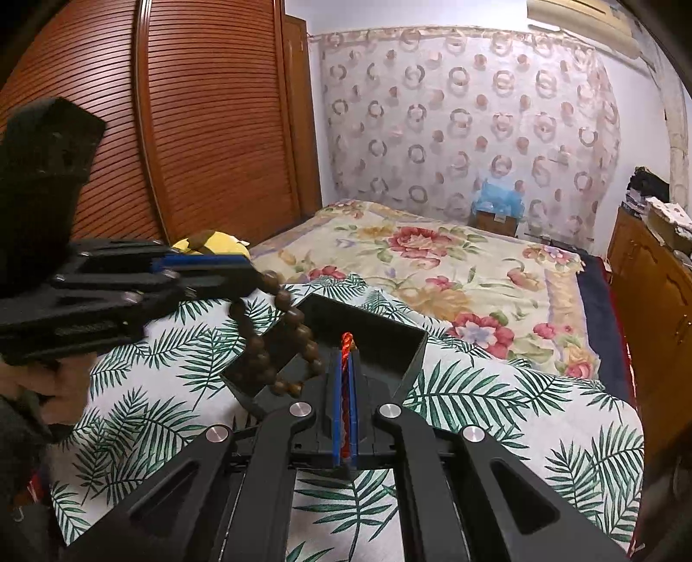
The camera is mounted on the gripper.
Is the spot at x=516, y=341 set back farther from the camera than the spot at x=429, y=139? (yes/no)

no

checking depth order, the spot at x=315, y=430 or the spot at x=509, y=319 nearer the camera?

Closer: the spot at x=315, y=430

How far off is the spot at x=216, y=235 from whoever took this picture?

Estimated at 71.2 cm.

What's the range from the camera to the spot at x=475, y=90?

It's 125.7 cm away.

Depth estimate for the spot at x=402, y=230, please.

Its depth is about 119.4 cm.

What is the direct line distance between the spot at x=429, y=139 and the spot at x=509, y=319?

It's about 153.6 cm.

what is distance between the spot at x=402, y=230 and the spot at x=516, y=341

Best guess: 75.4 cm.

